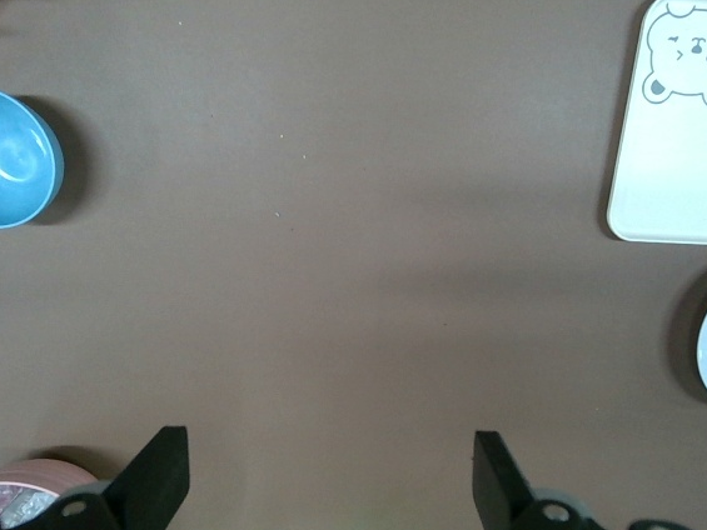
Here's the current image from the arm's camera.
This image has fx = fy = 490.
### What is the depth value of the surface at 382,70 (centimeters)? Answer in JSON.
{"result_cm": 51.7}

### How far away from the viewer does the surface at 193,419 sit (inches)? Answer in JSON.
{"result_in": 23.8}

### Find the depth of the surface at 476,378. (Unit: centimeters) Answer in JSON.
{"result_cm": 60.6}

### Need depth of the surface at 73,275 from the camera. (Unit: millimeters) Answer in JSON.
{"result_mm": 557}

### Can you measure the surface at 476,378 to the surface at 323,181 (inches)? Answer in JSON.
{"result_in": 12.1}

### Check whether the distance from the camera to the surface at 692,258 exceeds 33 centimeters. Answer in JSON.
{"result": true}

